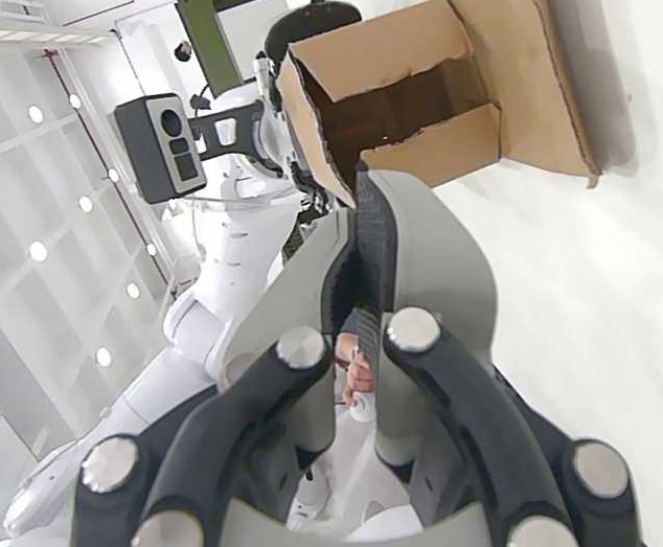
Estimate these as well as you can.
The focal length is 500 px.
Quick sanity check: the spot at pixel (617, 202) more than 30 cm out from the camera? Reply YES or NO. NO
I want the depth gap: how far behind the spot at pixel (641, 119) is the spot at pixel (580, 358), in cm? 12.8 cm
Along the viewing direction, how far away is the spot at pixel (255, 92), in cm? 43.7 cm
